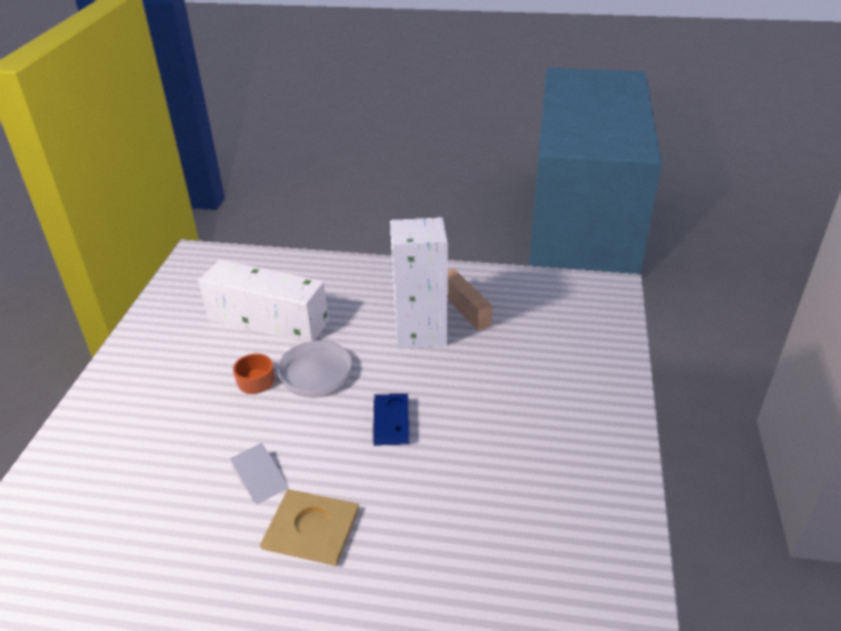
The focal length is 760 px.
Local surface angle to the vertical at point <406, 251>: 0 deg
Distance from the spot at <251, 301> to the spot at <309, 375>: 14 centimetres
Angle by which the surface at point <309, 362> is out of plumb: 90 deg
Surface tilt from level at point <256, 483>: 18 deg
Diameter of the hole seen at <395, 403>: 2 centimetres
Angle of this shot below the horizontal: 39 deg
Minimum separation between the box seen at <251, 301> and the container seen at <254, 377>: 7 centimetres
